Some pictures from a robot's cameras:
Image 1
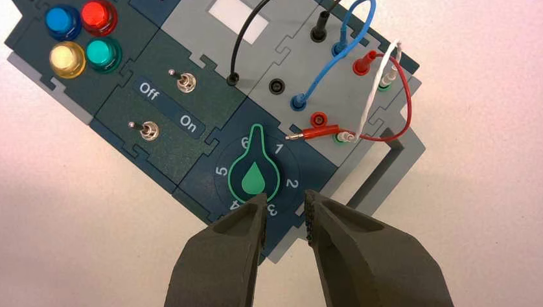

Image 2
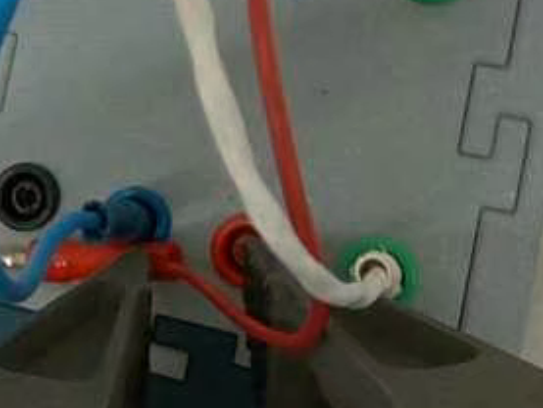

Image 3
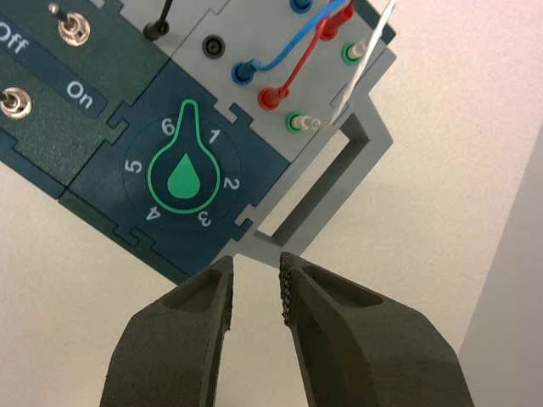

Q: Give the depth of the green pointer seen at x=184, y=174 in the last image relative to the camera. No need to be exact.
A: That's 20cm.
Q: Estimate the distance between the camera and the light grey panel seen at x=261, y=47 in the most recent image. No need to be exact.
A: Estimated at 22cm.
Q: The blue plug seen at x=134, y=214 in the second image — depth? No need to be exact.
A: Maybe 15cm.
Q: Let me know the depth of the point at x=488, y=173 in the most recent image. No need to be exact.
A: Roughly 39cm from the viewpoint.
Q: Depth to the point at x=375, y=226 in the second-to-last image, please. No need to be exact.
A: Roughly 16cm.
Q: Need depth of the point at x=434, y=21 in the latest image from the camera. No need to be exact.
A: It's 34cm away.
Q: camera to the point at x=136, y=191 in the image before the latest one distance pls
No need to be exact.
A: Its depth is about 16cm.
